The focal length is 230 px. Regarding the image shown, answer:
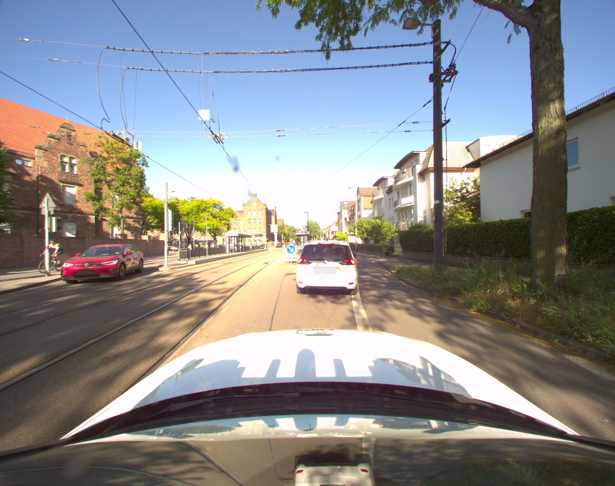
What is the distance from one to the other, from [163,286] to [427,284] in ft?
31.2

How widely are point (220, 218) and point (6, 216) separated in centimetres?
3966

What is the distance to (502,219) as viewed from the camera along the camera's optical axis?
9.72 metres

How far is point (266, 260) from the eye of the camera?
69.2ft

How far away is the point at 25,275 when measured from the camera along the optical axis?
456 inches

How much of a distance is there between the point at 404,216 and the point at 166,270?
24.9 metres

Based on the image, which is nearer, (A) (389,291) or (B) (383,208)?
(A) (389,291)

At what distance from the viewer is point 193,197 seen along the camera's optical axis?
5832 centimetres

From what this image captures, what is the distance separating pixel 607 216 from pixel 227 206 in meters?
59.9

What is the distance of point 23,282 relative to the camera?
9669 mm

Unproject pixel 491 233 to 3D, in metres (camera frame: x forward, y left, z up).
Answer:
(9.87, -7.69, 0.34)

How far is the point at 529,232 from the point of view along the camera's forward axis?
4777 millimetres

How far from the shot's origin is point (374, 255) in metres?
25.4

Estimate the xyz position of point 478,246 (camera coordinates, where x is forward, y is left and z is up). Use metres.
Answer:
(10.73, -7.78, -0.25)

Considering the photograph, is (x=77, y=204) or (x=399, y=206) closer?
(x=399, y=206)

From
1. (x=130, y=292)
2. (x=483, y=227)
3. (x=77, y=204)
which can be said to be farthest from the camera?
(x=77, y=204)

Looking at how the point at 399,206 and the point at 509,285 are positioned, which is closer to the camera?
the point at 509,285

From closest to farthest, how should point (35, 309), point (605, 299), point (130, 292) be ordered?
point (605, 299)
point (35, 309)
point (130, 292)

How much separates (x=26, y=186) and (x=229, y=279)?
36551mm

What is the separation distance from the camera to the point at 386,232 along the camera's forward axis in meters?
27.8

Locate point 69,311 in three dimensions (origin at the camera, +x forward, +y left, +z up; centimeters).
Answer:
(560, 590, -168)

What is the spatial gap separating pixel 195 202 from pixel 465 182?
168 ft

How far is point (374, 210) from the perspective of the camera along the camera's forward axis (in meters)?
40.2
